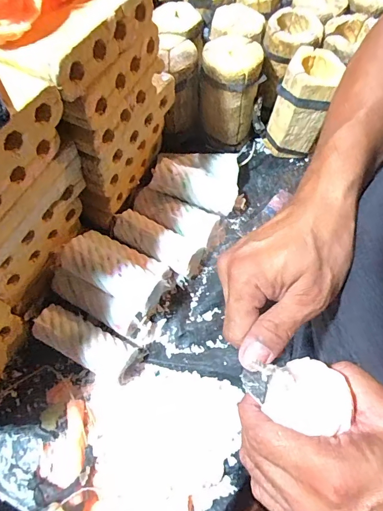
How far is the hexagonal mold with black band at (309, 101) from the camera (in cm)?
59.9
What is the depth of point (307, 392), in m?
0.22
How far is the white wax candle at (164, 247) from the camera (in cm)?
55.7
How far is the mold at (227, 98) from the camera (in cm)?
60.6
